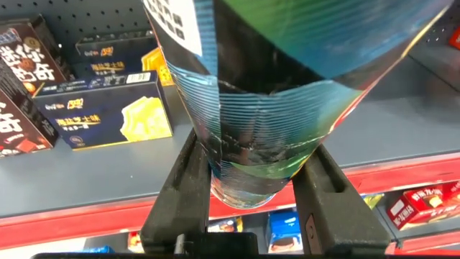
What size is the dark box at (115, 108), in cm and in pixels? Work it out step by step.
Actual span ≈ 15.7 cm
Endpoints: (48, 118), (165, 102)
Span in the image = √((165 − 48)² + (118 − 102)²) = 118 px
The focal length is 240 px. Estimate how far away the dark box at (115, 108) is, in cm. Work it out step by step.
Depth = focal length × actual span / span in the image = 240 × 15.7 / 118 = 31.9 cm
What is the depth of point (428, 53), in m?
0.551
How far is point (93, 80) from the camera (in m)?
0.317
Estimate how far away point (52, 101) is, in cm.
30.2
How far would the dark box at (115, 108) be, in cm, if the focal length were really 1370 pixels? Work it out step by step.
Depth = focal length × actual span / span in the image = 1370 × 15.7 / 118 = 182.3 cm
